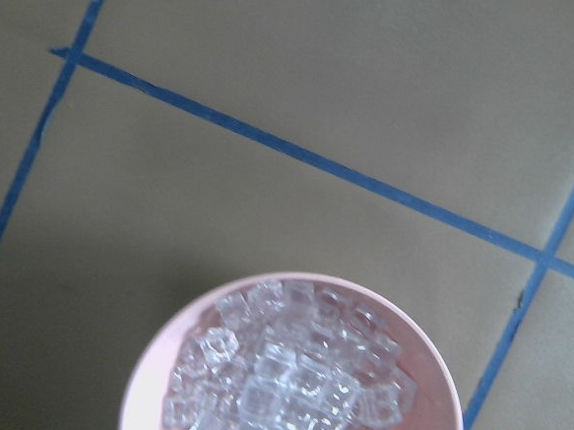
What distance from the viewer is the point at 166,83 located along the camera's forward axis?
1.169 ft

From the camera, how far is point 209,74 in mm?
355

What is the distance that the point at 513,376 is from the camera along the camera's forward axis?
0.359m

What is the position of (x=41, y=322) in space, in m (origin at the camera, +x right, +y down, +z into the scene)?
(-0.197, 0.086, 0.369)

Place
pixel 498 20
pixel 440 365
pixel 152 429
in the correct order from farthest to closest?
1. pixel 498 20
2. pixel 152 429
3. pixel 440 365

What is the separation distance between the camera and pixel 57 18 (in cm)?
35.6

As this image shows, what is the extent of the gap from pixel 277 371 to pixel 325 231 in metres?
0.111

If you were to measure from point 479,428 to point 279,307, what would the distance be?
19.9 centimetres

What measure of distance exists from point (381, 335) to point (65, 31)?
0.331m

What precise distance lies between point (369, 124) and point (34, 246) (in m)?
0.282

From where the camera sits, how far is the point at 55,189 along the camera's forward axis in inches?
14.31

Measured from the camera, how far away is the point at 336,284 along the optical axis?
0.271m

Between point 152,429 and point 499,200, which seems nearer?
point 152,429

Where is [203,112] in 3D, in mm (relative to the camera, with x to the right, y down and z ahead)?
(-65, -80, 357)

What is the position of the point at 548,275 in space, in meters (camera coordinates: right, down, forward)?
(0.207, 0.047, 0.355)

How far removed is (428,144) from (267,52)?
14.5 centimetres

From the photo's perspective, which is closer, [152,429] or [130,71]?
[152,429]

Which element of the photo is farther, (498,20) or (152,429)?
(498,20)

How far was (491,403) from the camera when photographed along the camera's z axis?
0.360 meters

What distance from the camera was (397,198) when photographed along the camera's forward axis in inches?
13.98

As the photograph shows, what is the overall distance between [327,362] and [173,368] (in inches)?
4.22

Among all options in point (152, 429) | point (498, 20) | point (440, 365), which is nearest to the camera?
point (440, 365)

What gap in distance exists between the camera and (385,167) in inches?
13.96
